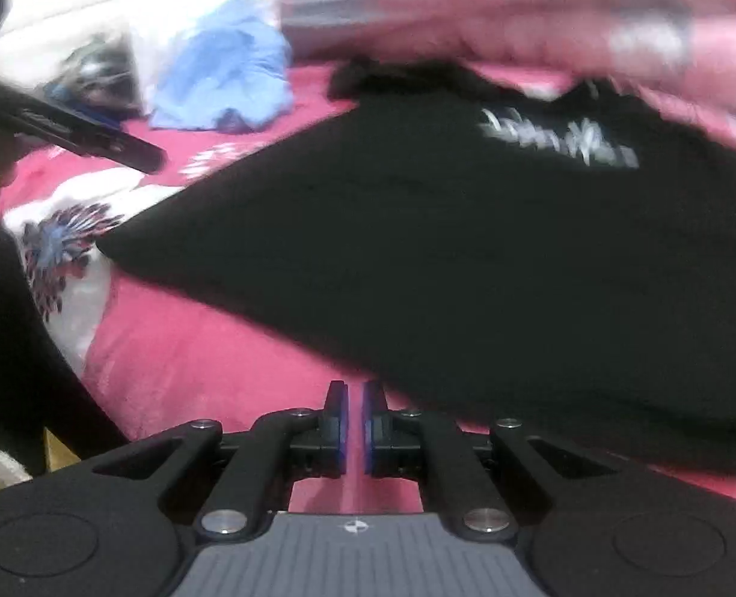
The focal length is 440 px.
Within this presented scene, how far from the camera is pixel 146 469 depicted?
0.239 ft

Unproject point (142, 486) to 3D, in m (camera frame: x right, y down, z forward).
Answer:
(-0.036, 0.031, 0.062)

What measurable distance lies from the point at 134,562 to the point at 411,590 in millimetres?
35

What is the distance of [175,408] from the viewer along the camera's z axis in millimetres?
182

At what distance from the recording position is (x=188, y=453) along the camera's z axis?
0.248 feet

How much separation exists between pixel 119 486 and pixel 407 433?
63 mm

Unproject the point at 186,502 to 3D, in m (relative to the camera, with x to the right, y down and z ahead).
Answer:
(-0.031, 0.036, 0.069)

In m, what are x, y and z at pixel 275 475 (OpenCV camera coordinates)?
(-0.016, 0.031, 0.073)

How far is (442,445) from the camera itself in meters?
0.09

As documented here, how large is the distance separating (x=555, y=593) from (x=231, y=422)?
154 millimetres

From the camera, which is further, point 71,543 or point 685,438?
point 685,438

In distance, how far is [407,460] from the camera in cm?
9.4

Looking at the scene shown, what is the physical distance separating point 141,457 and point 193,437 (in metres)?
0.01

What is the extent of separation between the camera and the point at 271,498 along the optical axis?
0.221 ft

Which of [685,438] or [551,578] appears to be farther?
[685,438]

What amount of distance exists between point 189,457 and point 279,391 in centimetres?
11.5

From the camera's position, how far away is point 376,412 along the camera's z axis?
0.354 feet

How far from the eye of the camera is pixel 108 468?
0.07m

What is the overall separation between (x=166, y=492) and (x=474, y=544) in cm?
4.7

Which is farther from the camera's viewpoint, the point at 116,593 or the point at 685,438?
the point at 685,438

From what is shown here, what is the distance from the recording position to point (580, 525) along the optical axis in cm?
5.4
